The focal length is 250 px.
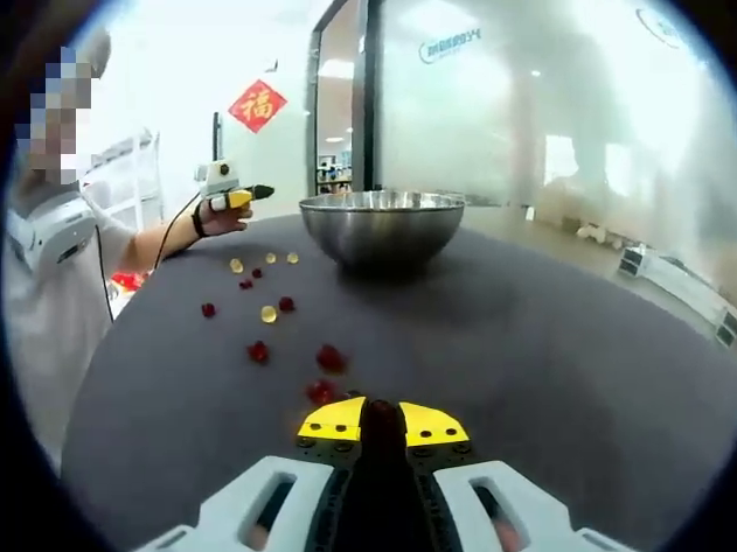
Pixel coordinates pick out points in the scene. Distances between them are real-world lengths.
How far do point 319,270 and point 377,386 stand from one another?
0.20 m

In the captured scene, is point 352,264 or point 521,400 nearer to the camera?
point 521,400

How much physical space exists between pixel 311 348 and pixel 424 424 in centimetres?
11.0

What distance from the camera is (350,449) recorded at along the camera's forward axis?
6.2cm

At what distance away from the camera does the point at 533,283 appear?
0.27 m

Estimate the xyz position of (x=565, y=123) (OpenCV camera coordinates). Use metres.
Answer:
(0.363, -0.296, 0.283)

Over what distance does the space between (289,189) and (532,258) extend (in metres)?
1.74

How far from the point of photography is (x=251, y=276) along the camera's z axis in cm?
30.2

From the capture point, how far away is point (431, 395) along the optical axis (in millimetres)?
129

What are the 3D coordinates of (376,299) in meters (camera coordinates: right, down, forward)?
(0.008, 0.023, 0.240)

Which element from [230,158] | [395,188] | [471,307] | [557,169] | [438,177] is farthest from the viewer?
[230,158]

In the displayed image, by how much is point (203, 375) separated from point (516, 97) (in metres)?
0.66

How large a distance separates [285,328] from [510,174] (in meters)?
0.52

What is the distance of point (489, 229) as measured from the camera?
1.749 ft

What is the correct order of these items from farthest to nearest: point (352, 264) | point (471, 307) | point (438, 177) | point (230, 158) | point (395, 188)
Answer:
point (230, 158) → point (395, 188) → point (438, 177) → point (352, 264) → point (471, 307)

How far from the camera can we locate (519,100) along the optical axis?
0.35 metres

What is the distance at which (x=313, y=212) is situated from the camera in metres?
0.23

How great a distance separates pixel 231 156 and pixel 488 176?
176.7cm

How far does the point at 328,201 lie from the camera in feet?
1.09

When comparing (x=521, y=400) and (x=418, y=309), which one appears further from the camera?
(x=418, y=309)

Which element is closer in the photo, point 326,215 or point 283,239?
point 326,215

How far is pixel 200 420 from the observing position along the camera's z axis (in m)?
0.10

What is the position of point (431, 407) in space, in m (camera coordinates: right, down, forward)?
(0.034, 0.073, 0.119)
